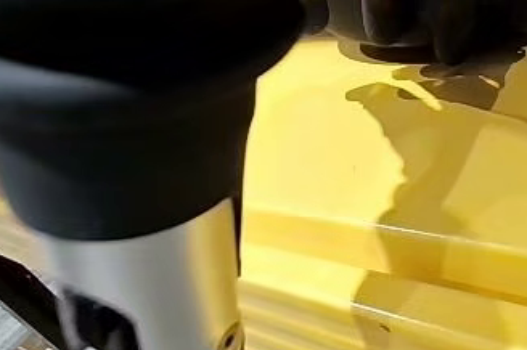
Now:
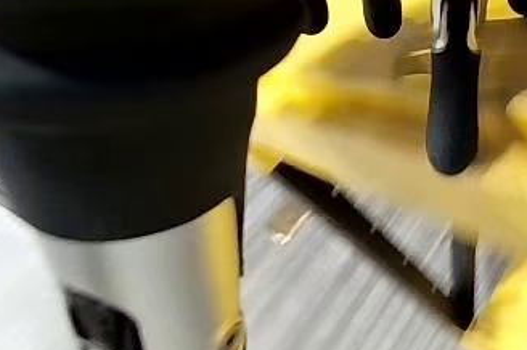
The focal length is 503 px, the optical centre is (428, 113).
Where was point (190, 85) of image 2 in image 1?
on the gripper
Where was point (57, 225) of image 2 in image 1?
on the gripper
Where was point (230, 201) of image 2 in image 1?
on the gripper
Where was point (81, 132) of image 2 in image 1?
on the gripper
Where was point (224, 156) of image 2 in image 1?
on the gripper
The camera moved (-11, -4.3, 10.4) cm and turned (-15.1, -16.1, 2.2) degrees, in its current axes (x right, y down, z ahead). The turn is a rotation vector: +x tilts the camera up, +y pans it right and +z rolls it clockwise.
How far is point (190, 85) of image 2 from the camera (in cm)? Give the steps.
Match in image 1: it moves with the camera, so can't triangulate
Estimated depth ≈ 5.9 cm
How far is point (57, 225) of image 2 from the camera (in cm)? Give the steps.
Match in image 1: it moves with the camera, so can't triangulate
Estimated depth ≈ 6.5 cm
